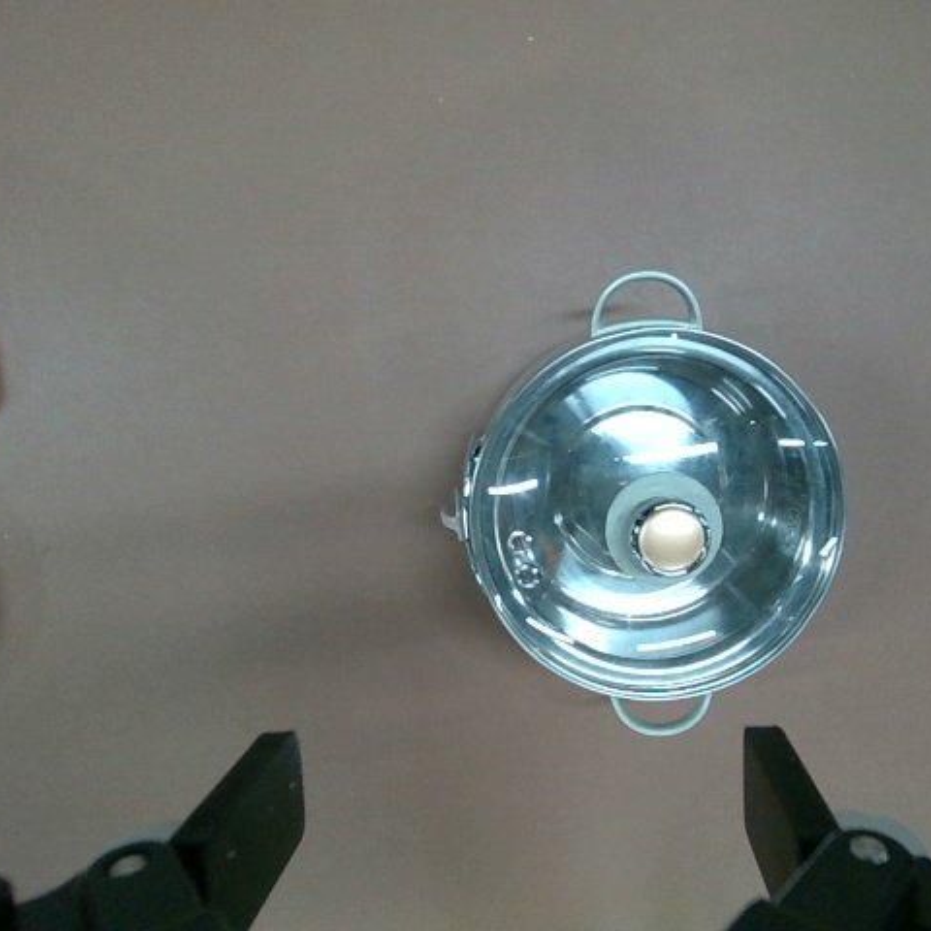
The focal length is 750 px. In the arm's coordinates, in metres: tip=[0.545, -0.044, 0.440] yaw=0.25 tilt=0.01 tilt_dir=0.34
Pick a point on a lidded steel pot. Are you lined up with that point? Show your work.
Lidded steel pot: at (656, 513)
Going straight down, the gripper lands at: (547, 499)
Gap right in the picture ~ 0.065 m
Gap up in the picture ~ 0.002 m
Picture right, in the arm's axes = (cos(yaw), sin(yaw)) = (cos(0.25), sin(0.25)) = (0.969, 0.247)
Picture up, in the arm's axes = (-sin(yaw), cos(yaw)) = (-0.247, 0.969)
Move = gap right * picture right + gap up * picture up = 0.065 * (0.969, 0.247) + 0.002 * (-0.247, 0.969) = (0.062, 0.018) m
Goal = tip + move = (0.545, -0.044) + (0.062, 0.018) = (0.607, -0.026) m
Length of the move = sqrt(0.062**2 + 0.018**2) = 0.065 m
Lined up (within 0.02 m)? 0.065 >= 0.02, so no
